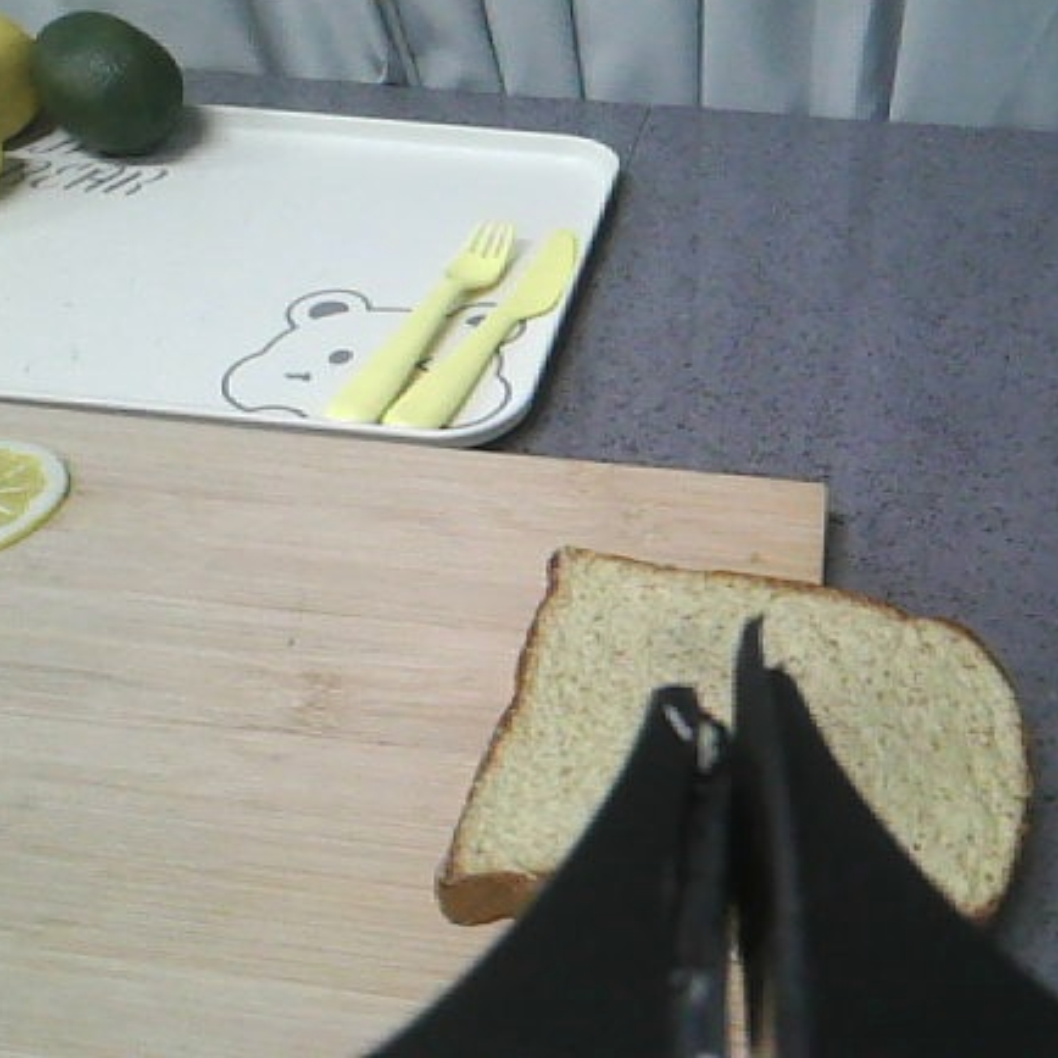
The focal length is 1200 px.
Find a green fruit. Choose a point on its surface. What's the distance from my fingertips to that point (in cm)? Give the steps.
Where the fingertips would meet: pixel (735, 774), depth ≈ 11.7 cm
Green fruit: pixel (108, 81), depth ≈ 59.9 cm
Forward = object depth − fingertip depth = 59.9 − 11.7 = 48.2 cm
Right of the fingertips ≈ -29.7 cm
Down from the fingertips ≈ -21.1 cm
Distance = √(forward² + right² + down²) = √(48.2² + (-29.7)² + (-21.1)²) = 60.4 cm
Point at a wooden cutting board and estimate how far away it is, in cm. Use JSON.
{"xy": [220, 693], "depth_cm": 35.0}
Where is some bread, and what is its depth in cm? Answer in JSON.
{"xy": [910, 698], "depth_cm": 33.6}
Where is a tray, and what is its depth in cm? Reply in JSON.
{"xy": [215, 276], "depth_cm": 55.2}
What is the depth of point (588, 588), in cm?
36.4
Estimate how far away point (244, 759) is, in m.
0.332
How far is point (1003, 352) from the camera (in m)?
0.532
